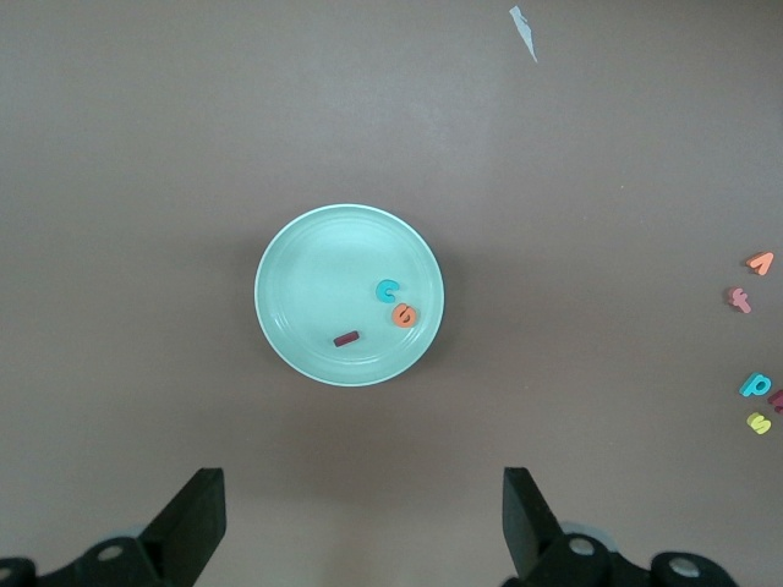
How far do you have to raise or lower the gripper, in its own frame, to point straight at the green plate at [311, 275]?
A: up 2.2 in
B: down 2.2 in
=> A: up 2.2 in
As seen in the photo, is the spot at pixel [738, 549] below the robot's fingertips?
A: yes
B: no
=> A: yes
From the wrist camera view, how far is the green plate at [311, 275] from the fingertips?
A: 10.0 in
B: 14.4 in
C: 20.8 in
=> B: 14.4 in
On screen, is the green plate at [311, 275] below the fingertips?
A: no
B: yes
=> A: no
